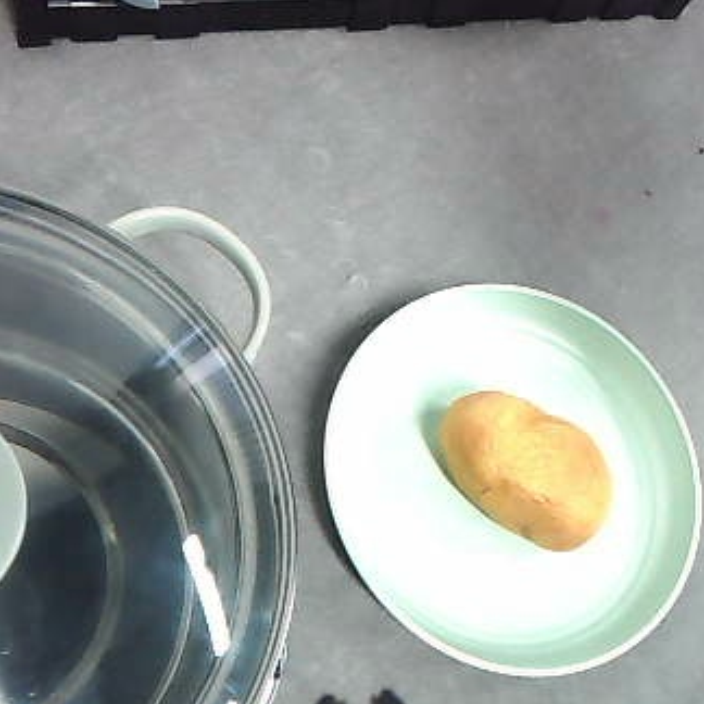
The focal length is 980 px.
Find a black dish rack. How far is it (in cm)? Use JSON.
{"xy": [61, 1], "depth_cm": 50.2}
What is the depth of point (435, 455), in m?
0.515
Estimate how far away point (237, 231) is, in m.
0.521
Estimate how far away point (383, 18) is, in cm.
57.8
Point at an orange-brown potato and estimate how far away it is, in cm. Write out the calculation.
Pixel: (524, 463)
Endpoints: (441, 423), (607, 512)
Apparent size = sqrt((607 - 441)^2 + (512 - 423)^2) = 188 px
Physical size: about 9.3 cm
Distance = focal length * physical size / apparent size = 980 * 9.3 / 188 = 48.5 cm
